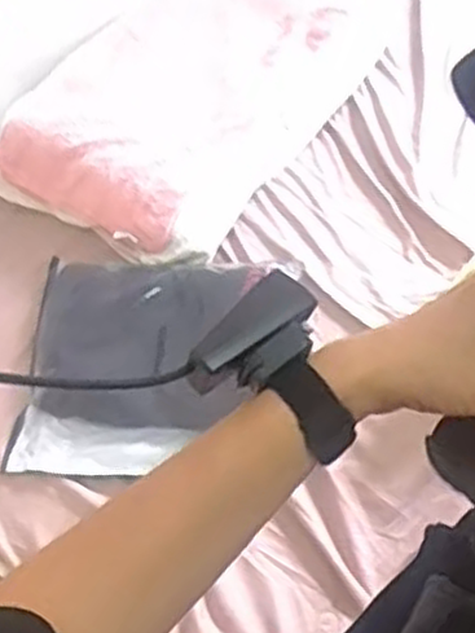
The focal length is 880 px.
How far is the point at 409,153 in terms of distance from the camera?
56.72 inches

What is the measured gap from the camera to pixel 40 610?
38.2 centimetres

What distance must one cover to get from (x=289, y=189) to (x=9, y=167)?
0.424 meters

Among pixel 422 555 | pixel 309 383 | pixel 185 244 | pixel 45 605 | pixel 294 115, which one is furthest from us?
pixel 294 115

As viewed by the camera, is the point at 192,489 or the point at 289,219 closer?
the point at 192,489

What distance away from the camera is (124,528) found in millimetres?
398

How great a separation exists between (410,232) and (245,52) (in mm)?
412

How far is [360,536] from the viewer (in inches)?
43.34

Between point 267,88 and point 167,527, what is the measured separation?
3.828 feet

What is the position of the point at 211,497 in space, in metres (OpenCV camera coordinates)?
(-0.012, 0.085, 0.407)

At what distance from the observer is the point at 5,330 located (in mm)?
1357

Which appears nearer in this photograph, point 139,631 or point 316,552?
point 139,631

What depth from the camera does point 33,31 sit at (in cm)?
141.1

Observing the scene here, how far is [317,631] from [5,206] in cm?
84.0

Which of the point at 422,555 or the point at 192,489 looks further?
the point at 422,555

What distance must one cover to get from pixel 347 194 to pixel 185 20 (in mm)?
397

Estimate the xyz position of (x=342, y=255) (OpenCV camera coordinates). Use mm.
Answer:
(161, -92, 1343)

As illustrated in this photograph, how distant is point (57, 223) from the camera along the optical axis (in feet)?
4.679

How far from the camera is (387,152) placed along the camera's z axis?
144.6cm

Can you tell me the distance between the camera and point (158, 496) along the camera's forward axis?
40.3 centimetres

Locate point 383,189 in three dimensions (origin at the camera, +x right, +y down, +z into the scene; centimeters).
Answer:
(23.6, -20.2, 141.9)

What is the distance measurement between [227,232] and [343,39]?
406 millimetres

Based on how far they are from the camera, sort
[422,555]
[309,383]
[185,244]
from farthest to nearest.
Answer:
[185,244] > [422,555] > [309,383]
